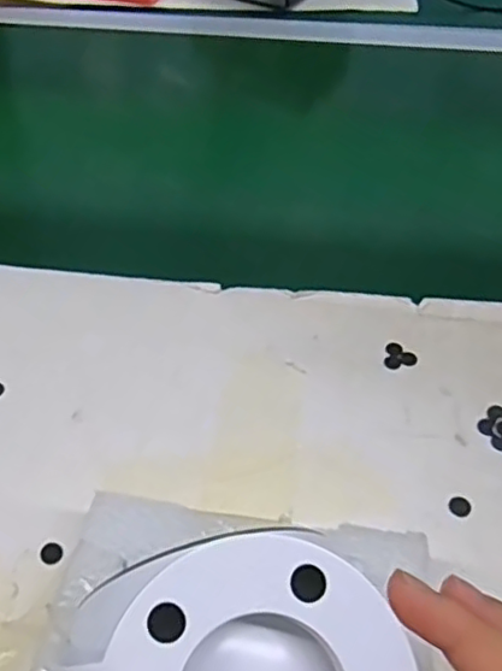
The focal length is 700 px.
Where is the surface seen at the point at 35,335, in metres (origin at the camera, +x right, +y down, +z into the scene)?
(-0.129, 0.000, 0.411)

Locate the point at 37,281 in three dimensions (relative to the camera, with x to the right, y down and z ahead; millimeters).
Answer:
(-137, -35, 438)

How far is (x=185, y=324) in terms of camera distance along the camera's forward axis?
0.43m

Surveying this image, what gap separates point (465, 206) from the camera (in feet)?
4.59

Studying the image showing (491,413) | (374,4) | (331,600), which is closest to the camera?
(331,600)

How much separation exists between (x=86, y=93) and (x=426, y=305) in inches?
37.48

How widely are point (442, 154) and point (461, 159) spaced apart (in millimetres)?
39

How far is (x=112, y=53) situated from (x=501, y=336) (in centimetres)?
97.4

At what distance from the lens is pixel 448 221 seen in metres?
1.41

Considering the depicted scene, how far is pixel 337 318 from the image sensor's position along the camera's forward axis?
0.43 metres

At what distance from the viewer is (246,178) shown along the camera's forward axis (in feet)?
4.30

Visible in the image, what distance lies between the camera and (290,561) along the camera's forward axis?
0.643 feet

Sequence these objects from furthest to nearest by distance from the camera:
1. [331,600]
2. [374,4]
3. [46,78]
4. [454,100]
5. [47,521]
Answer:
[454,100]
[46,78]
[374,4]
[47,521]
[331,600]

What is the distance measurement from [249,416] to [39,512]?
12.1 centimetres

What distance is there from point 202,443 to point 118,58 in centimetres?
99.0

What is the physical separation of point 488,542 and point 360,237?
111.3 cm

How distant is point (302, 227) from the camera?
1381 mm

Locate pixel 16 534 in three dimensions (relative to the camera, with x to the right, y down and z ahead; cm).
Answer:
(-11.4, 9.6, 33.5)

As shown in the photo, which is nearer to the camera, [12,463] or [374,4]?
[12,463]

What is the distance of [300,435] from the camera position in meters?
0.38

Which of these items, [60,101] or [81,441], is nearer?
[81,441]

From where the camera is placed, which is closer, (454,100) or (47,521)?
(47,521)

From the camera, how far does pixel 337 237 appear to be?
140.7cm
